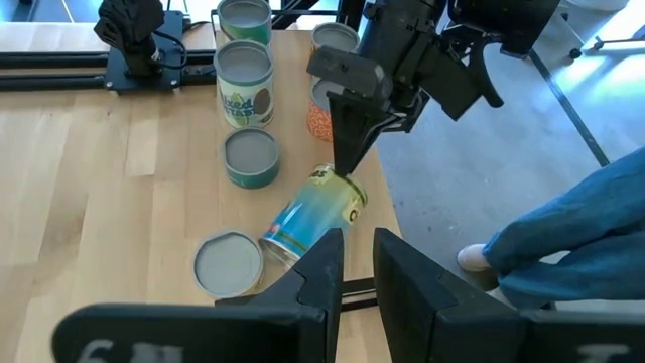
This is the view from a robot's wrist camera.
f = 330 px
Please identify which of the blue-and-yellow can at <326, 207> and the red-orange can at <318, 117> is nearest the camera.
the blue-and-yellow can

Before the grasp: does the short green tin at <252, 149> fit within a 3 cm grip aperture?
nope

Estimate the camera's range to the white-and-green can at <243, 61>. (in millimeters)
358 mm

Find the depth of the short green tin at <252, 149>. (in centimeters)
36.9 cm

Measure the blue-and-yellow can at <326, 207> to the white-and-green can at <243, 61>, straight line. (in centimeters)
18.8 cm

